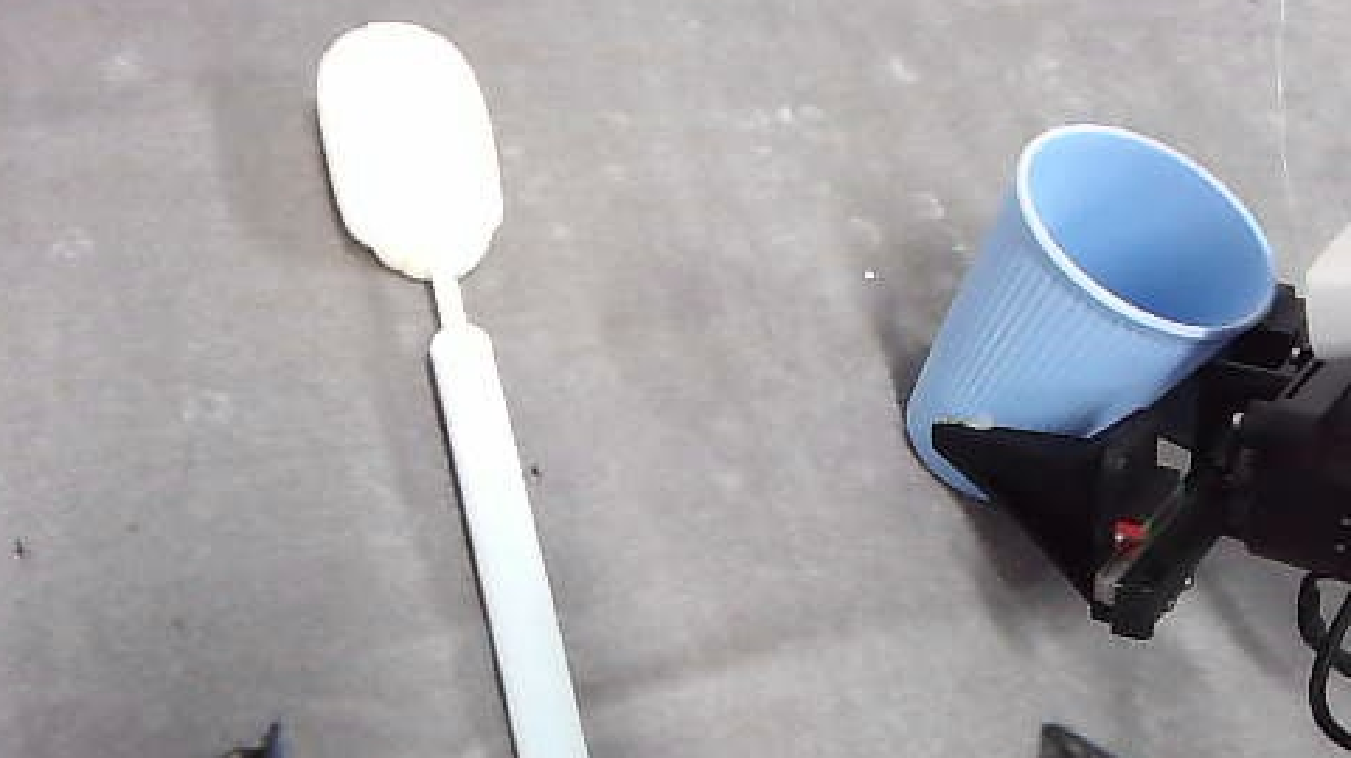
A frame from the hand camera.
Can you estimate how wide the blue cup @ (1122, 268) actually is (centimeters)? 6.7
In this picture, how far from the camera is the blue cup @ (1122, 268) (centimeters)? 40.1
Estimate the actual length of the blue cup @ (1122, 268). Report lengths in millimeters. 119
